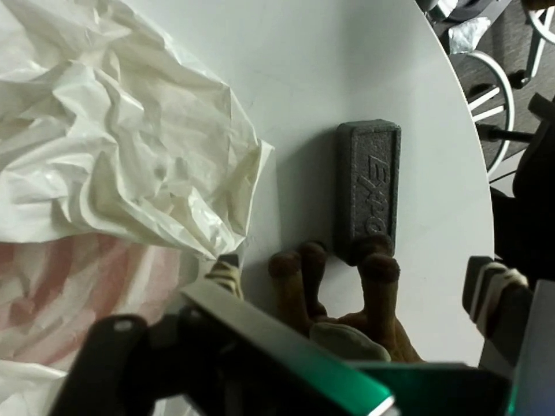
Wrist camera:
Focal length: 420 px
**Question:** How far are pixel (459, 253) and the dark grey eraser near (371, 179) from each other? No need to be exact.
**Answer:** 0.17 metres or so.

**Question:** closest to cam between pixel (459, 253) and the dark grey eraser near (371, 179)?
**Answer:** Should be the dark grey eraser near (371, 179).

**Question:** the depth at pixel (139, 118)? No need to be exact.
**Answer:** Around 0.28 metres.

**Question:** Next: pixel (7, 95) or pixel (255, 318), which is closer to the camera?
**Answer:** Pixel (255, 318) is nearer.

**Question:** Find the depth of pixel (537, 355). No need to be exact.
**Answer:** It's about 0.09 metres away.

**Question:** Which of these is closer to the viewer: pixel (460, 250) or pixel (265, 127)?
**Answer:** The nearer one is pixel (265, 127).

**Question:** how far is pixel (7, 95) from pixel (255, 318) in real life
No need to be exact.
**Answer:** Roughly 0.24 metres.

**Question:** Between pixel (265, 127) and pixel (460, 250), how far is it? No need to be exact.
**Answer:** Just about 0.26 metres.

